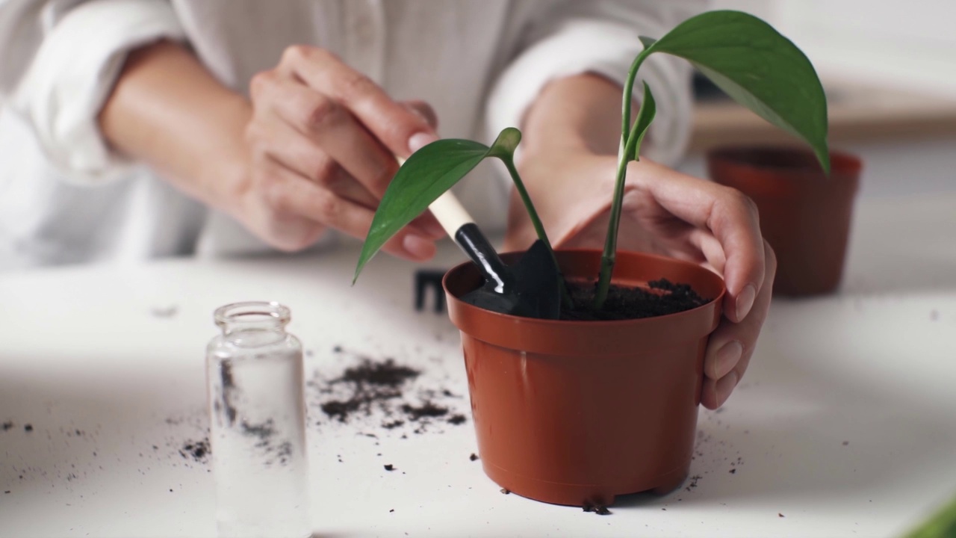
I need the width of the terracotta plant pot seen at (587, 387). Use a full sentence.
The width across the terracotta plant pot seen at (587, 387) works out to 0.113 meters.
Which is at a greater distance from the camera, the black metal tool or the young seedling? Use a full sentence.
Of the pair the black metal tool and the young seedling, the one farther out is the black metal tool.
